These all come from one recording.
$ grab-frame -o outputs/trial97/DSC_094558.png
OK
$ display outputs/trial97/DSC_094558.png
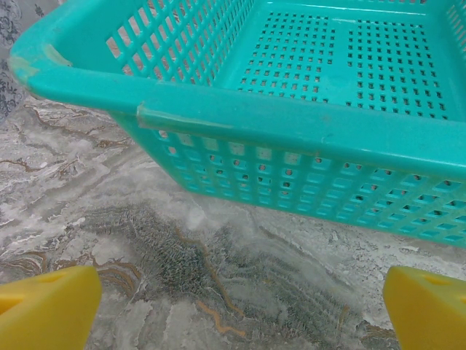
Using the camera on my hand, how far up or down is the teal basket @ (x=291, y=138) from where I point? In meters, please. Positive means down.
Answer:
-0.048
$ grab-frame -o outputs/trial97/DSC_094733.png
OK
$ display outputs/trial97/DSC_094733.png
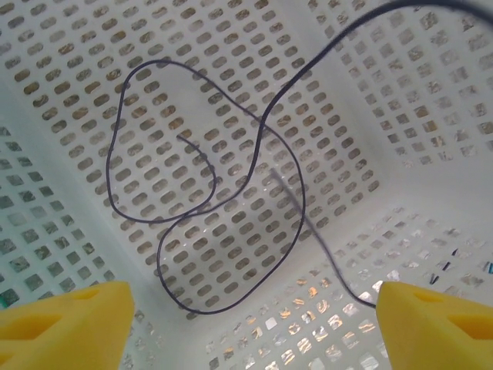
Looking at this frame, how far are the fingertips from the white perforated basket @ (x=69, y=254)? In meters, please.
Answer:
0.125
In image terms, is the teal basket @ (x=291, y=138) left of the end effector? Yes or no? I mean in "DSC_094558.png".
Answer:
No.
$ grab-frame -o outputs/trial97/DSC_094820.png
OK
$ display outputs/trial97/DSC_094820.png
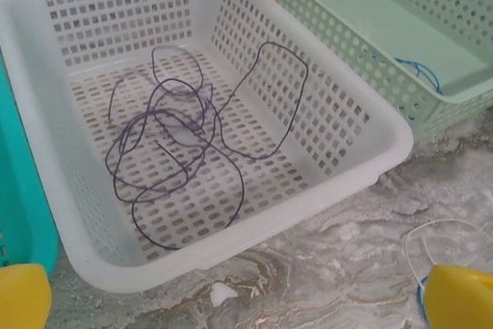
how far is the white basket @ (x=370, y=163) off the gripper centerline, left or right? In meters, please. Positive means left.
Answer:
-0.097
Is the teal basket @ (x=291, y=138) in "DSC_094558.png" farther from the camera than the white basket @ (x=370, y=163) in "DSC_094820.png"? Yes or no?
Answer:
No.
